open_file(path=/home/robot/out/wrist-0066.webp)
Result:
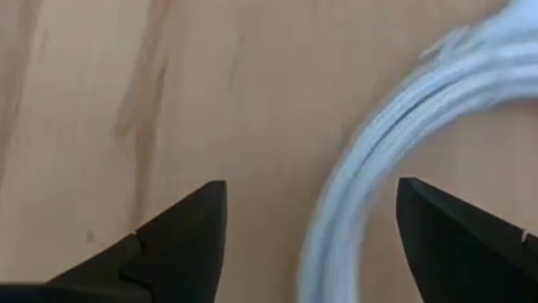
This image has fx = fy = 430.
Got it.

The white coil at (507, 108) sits 13.8 cm from the camera.
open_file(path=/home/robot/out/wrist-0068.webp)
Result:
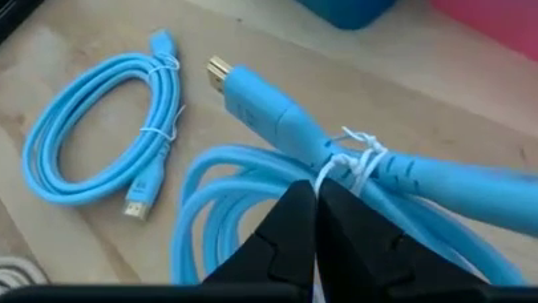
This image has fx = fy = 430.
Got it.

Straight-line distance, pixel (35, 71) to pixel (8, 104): 4.3 cm.
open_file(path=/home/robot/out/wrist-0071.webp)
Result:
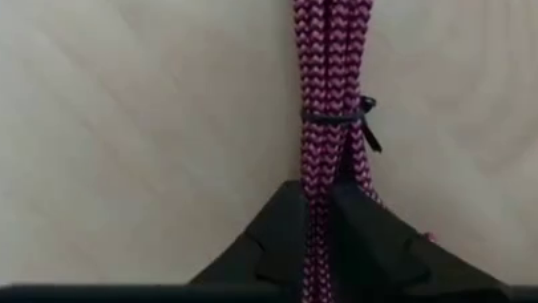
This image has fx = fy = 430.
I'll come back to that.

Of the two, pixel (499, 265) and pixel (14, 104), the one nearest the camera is pixel (14, 104).
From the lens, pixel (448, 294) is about 4.6 cm away.
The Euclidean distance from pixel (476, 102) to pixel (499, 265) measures 4.2 cm.
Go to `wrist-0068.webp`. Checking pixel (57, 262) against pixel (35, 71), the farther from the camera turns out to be pixel (35, 71).
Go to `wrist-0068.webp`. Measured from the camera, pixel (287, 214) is 8.2 cm away.
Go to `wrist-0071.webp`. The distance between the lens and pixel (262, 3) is 8.1 cm.
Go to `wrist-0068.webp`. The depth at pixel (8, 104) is 43.2 cm.
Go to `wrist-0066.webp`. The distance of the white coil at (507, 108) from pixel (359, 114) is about 4.8 cm.
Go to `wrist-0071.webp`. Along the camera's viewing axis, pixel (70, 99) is 8.0 cm out.
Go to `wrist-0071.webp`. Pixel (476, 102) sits 9.3 cm from the camera.
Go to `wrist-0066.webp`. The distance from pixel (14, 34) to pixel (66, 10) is 2.0 cm.
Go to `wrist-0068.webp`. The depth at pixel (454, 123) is 23.4 cm.
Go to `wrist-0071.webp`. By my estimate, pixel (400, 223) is 7.8 cm from the camera.
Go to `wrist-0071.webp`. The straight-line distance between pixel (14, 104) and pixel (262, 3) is 5.0 cm.
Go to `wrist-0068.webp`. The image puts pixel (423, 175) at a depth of 9.8 cm.
